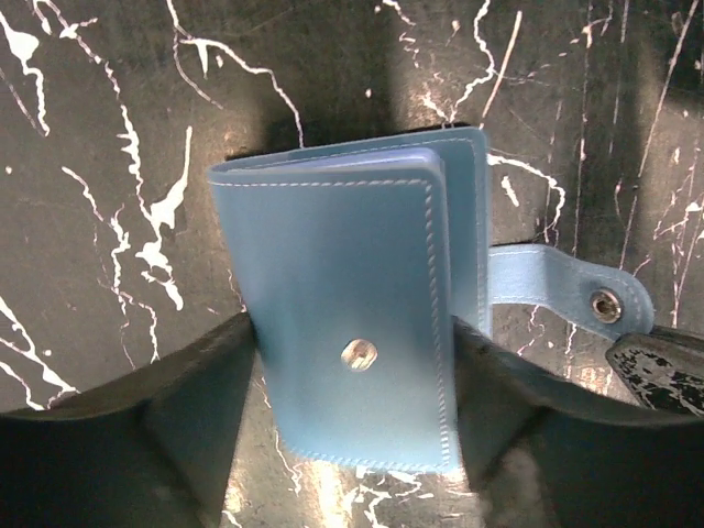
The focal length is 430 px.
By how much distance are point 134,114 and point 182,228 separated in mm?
37

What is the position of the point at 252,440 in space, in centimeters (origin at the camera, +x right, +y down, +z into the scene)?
(-4.3, 7.3, 18.2)

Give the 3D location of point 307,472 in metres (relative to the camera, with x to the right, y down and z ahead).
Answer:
(-0.020, 0.091, 0.189)

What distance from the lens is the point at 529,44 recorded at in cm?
12.1

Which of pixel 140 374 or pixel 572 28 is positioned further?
pixel 572 28

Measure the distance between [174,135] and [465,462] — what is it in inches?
5.07

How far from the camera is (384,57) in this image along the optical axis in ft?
0.404

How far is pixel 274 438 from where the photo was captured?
0.181 m

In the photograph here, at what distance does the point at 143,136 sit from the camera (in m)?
0.132

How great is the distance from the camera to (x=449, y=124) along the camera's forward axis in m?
0.130

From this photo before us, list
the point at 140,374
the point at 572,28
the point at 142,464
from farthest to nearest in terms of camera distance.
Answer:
the point at 572,28
the point at 140,374
the point at 142,464

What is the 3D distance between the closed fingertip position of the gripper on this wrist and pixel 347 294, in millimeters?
34

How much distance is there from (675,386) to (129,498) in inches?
4.58

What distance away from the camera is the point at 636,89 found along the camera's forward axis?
0.412 feet

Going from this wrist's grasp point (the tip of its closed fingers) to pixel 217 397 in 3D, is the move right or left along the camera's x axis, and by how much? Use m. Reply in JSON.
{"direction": "left", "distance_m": 0.031}

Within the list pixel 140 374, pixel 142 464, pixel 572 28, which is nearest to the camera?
pixel 142 464

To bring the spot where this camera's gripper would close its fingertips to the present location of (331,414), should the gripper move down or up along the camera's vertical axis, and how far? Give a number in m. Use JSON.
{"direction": "down", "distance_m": 0.027}

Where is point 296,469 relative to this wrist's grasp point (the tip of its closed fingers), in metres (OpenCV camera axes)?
(-0.023, 0.070, 0.039)

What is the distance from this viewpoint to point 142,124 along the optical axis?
13.1cm

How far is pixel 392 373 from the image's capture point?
0.124 m

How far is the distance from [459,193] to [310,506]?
15.9 centimetres

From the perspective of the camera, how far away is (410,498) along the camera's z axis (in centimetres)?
19.5

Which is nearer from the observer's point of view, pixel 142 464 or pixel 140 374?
pixel 142 464

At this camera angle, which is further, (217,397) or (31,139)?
(31,139)

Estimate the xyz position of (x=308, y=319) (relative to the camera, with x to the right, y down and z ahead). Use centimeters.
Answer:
(-1.3, 1.5, 12.4)

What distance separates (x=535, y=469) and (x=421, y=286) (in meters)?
0.051

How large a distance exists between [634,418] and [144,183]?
0.142m
